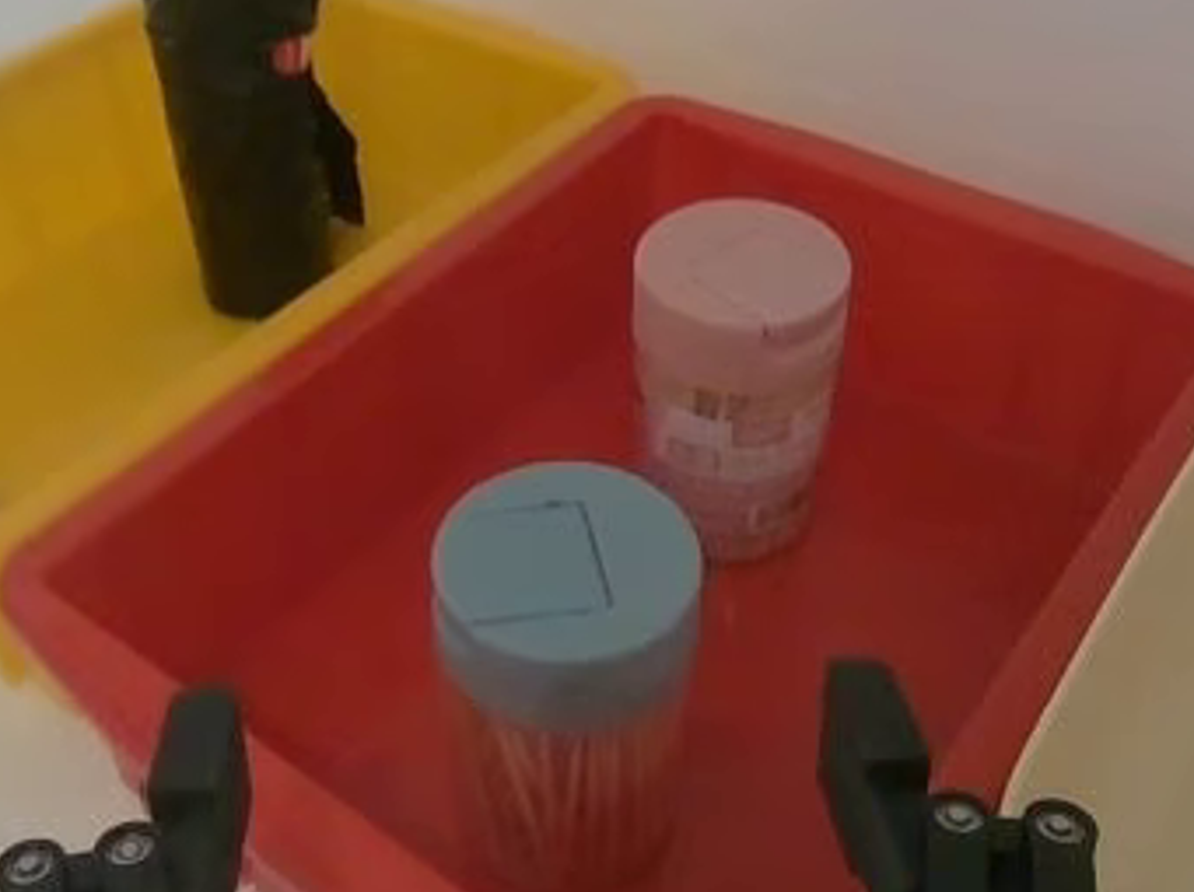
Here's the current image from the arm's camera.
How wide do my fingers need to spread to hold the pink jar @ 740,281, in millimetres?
44
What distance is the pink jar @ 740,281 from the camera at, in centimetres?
31
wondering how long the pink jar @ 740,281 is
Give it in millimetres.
88
